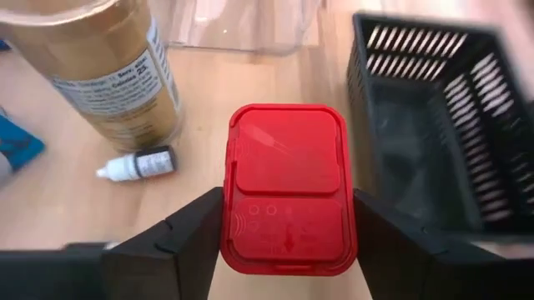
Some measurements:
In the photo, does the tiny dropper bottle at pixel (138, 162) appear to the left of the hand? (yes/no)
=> yes
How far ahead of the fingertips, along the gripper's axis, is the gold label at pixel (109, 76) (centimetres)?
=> About 2.5 cm.
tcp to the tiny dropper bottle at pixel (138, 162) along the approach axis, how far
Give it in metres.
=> I'd say 0.062 m.
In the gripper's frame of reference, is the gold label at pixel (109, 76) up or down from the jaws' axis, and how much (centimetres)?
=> The TCP, moving up or down in the tool frame to center on the gold label at pixel (109, 76), needs to go 4.5 cm up.
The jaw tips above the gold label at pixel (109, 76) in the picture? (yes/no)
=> No.
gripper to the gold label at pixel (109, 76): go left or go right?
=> Left, that's it.
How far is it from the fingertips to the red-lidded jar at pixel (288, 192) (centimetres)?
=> Around 1.4 cm to the red-lidded jar at pixel (288, 192).
